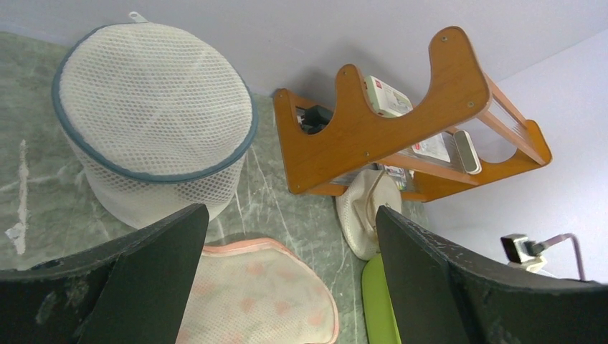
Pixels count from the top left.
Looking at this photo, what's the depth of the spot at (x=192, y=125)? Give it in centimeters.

approximately 27.9 centimeters

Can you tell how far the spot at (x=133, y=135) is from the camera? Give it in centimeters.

approximately 24.5 centimeters

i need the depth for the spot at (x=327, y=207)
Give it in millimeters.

approximately 555 millimeters

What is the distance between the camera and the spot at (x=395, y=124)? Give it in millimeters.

approximately 377 millimeters

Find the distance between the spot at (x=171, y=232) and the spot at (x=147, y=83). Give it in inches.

approximately 8.4 inches

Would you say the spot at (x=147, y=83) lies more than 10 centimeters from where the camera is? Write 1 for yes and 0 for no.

1

